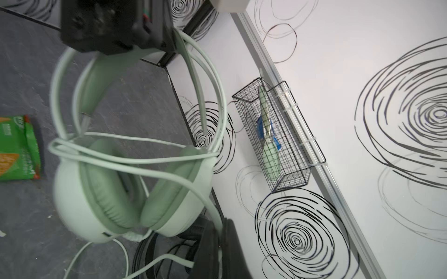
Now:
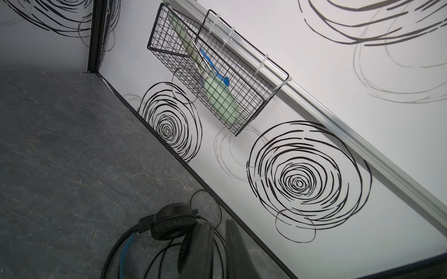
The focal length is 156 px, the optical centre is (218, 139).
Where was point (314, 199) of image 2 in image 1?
[304, 260]
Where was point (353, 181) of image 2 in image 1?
[342, 263]
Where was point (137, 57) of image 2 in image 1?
[205, 74]
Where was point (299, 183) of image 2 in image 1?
[297, 241]
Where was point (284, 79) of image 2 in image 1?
[321, 162]
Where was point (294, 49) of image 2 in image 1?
[337, 142]
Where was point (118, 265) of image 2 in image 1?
[148, 244]
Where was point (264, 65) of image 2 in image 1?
[309, 143]
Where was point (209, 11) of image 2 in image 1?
[283, 82]
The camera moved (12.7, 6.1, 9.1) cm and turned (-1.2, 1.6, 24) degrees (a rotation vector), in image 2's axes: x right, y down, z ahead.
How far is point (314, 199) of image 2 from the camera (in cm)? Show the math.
In image 1: (304, 260)
Lens distortion: small, but non-square pixels can throw off triangulation
Depth by eye ≈ 45.8 cm
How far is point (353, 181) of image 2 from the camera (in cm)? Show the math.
In image 1: (342, 263)
Lens distortion: small, but non-square pixels can throw off triangulation
Depth by eye ≈ 39.9 cm
